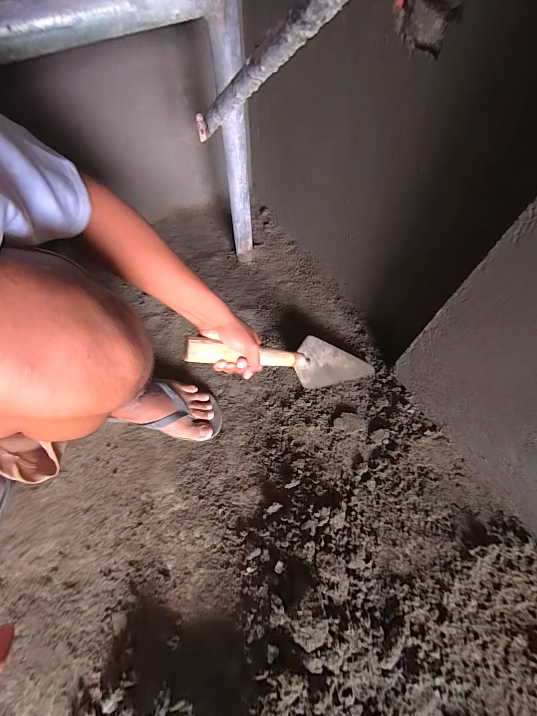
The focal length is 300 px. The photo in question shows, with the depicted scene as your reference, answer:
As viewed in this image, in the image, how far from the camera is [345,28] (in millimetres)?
397

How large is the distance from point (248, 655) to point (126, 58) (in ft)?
3.290

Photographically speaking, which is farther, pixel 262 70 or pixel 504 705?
pixel 504 705

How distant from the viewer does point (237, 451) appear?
1.836 feet

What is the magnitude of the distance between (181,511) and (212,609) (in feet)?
0.483

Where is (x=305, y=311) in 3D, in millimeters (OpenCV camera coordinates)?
(89, -111, 712)

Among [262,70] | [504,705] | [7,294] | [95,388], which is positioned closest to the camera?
[7,294]

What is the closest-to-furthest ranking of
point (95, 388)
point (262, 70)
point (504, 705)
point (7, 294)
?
point (7, 294) < point (95, 388) < point (262, 70) < point (504, 705)

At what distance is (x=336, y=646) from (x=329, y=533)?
131 millimetres

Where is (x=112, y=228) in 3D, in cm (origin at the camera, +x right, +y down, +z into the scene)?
(-17.4, -14.5, 33.5)

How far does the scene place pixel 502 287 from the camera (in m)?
0.340

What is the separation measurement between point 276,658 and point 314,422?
1.123ft

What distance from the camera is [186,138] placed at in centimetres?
71.5

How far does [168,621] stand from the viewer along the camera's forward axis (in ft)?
1.457

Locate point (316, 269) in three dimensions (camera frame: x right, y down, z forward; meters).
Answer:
(0.122, -0.224, 0.761)

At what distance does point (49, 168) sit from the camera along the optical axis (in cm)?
24.1

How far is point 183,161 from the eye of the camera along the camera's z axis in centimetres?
75.4

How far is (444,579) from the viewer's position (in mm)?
465

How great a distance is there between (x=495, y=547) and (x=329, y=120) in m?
0.786

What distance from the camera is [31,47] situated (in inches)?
13.11

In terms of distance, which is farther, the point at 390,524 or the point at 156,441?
the point at 156,441

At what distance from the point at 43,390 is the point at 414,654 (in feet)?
1.926

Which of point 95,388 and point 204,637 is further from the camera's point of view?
point 204,637
